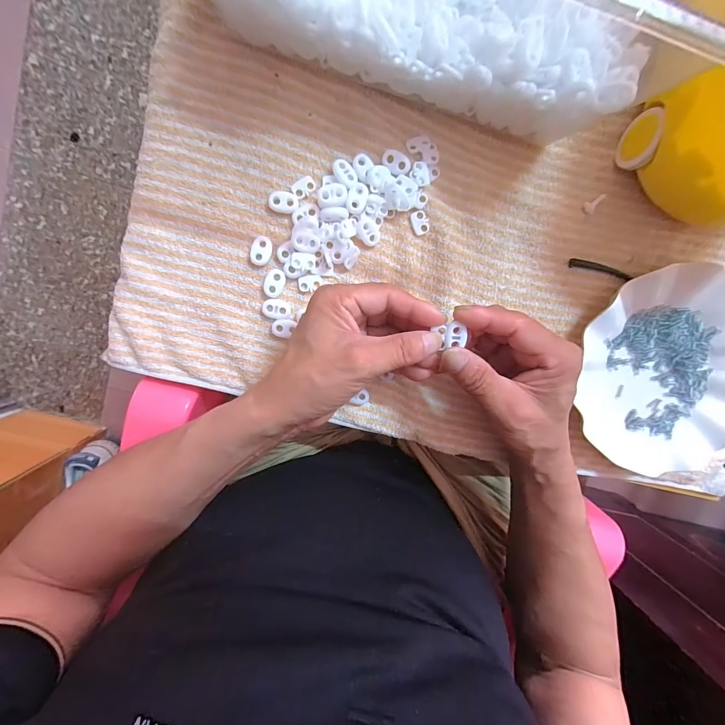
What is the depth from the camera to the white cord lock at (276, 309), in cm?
27.4
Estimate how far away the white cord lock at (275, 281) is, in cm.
27.0
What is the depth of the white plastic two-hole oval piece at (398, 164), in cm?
26.1
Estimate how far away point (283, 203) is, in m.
0.259
